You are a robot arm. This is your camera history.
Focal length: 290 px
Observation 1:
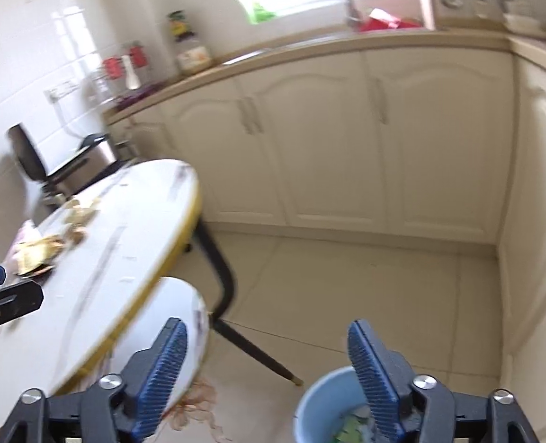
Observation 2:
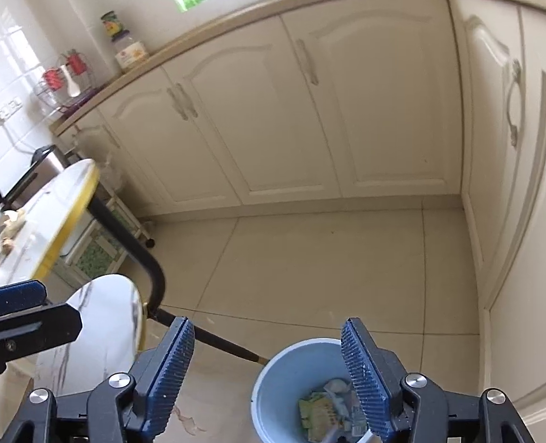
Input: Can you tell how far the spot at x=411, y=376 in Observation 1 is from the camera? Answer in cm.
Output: 7.2 centimetres.
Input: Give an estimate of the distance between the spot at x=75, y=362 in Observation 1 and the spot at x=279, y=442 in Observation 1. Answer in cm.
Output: 68.8 centimetres.
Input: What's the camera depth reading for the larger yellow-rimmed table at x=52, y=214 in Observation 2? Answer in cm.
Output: 27.1 centimetres.
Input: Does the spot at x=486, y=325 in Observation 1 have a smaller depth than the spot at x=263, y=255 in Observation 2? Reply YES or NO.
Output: YES.
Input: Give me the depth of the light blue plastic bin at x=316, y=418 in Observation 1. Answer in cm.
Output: 51.7 centimetres.
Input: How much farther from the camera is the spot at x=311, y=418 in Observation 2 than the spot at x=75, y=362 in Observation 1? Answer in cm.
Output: 39.5 centimetres.
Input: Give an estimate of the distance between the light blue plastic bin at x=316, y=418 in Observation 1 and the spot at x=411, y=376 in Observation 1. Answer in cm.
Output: 58.4 centimetres.
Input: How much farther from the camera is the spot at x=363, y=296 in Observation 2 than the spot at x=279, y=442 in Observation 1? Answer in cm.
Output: 19.0 centimetres.
